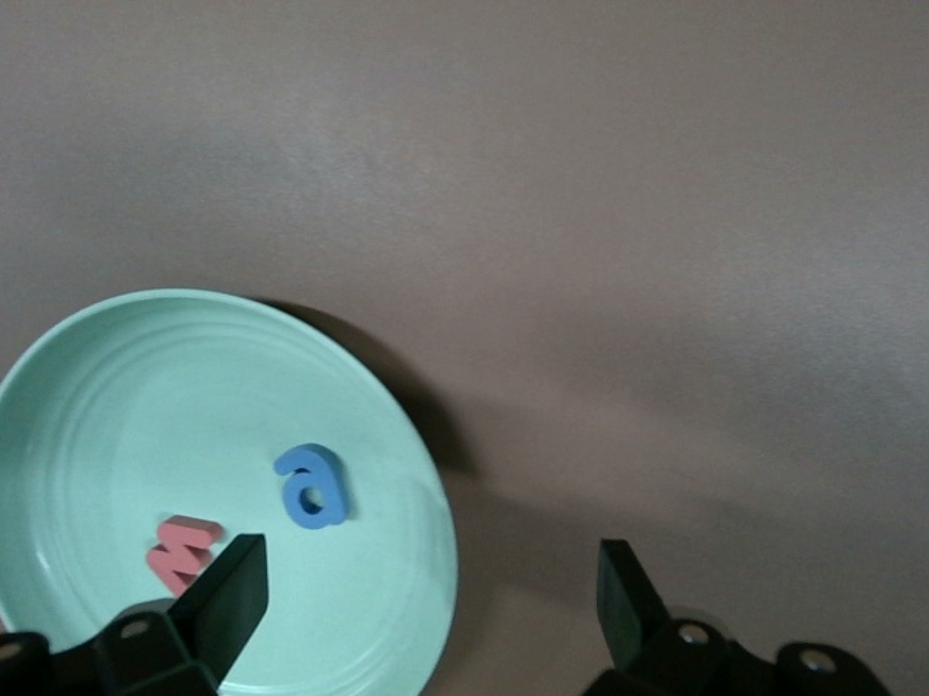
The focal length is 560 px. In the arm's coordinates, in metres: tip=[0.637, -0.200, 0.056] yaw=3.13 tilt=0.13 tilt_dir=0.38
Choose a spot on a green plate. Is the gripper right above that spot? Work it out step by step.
Green plate: at (116, 392)
Spot straight below the gripper: (450, 518)
Error right in the picture ≈ -0.144 m
Error up in the picture ≈ 0.039 m
Picture right, in the arm's axes = (cos(yaw), sin(yaw)) = (cos(3.13), sin(3.13)) = (-1.000, 0.012)
Picture up, in the arm's axes = (-sin(yaw), cos(yaw)) = (-0.012, -1.000)
Move = error right × picture right + error up × picture up = -0.144 × (-1.000, 0.012) + 0.039 × (-0.012, -1.000) = (0.144, -0.041) m
Goal = tip + move = (0.637, -0.200) + (0.144, -0.041) = (0.781, -0.241) m
Length of the move = √(0.144² + (-0.041)²) = 0.150 m
Lined up (within 0.02 m)? 0.150 ≥ 0.02, so no
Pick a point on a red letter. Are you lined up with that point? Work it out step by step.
Red letter: at (183, 548)
Spot straight below the gripper: (450, 518)
Error right in the picture ≈ -0.117 m
Error up in the picture ≈ -0.026 m
Picture right, in the arm's axes = (cos(yaw), sin(yaw)) = (cos(3.13), sin(3.13)) = (-1.000, 0.012)
Picture up, in the arm's axes = (-sin(yaw), cos(yaw)) = (-0.012, -1.000)
Move = error right × picture right + error up × picture up = -0.117 × (-1.000, 0.012) + (-0.026) × (-0.012, -1.000) = (0.117, 0.025) m
Goal = tip + move = (0.637, -0.200) + (0.117, 0.025) = (0.754, -0.175) m
Length of the move = √(0.117² + 0.025²) = 0.120 m
Lined up (within 0.02 m)? 0.120 ≥ 0.02, so no
